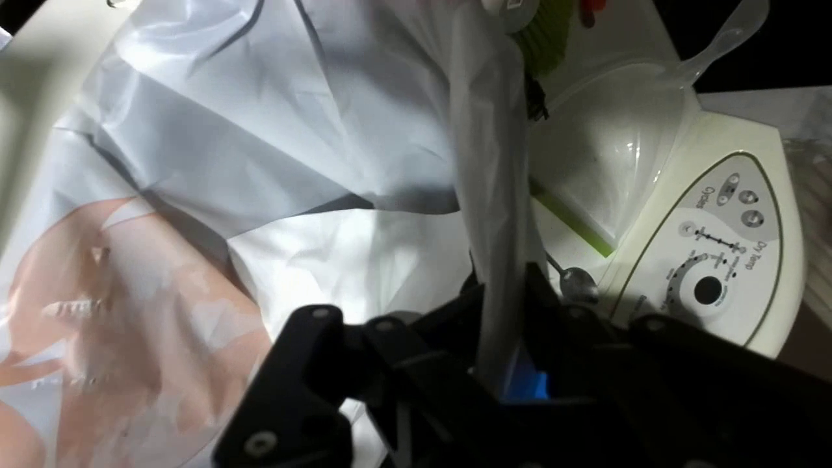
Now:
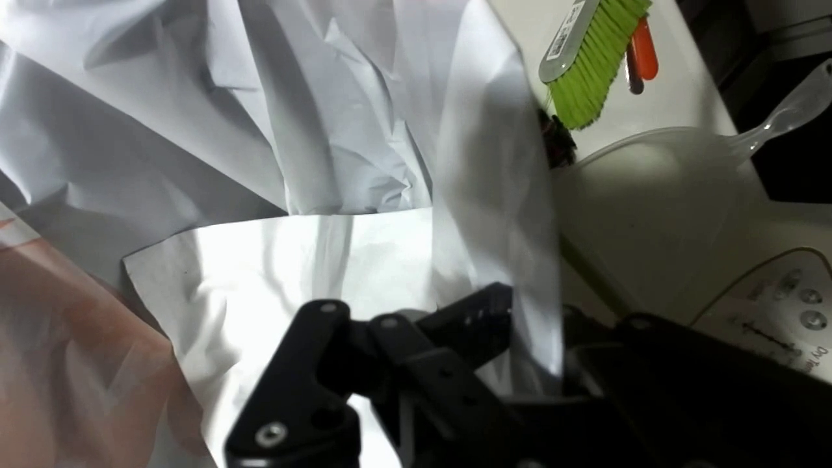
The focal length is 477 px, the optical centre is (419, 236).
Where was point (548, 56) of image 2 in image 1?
[509, 4]
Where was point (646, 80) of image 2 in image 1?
[596, 12]
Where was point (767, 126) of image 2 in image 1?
[711, 49]
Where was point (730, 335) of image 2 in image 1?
[686, 243]
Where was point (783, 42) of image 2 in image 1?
out of view
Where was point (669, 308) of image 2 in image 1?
[631, 227]
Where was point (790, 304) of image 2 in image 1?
[732, 207]
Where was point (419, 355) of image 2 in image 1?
on the gripper
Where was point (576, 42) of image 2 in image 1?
out of view
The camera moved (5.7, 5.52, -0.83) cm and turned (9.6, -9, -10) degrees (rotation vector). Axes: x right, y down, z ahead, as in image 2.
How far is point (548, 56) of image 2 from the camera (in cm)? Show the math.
Match in image 1: (509, 4)
Lens distortion: small
Corrected for the turn = (509, 4) rotated by (-9.6, 9, 10) degrees = (613, 112)
Parallax in x = 613 - 548 = 65 px
Pixels from centre = 613 - 419 = 194 px
Depth = (focal length · move right - pixels from centre · move ahead) / parallax = (477 · 5.7 - 194 · (-0.83)) / 65 = (2718.9 - (-161.02)) / 65 = 2879.92 / 65 = 44.3 cm
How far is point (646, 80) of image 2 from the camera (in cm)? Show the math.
Match in image 1: (596, 12)
Lens distortion: small
Corrected for the turn = (596, 12) rotated by (-9.6, 9, 10) degrees = (705, 130)
Parallax in x = 705 - 646 = 59 px
Pixels from centre = 705 - 419 = 286 px
Depth = (focal length · move right - pixels from centre · move ahead) / parallax = (477 · 5.7 - 286 · (-0.83)) / 59 = (2718.9 - (-237.38)) / 59 = 2956.28 / 59 = 50.1 cm
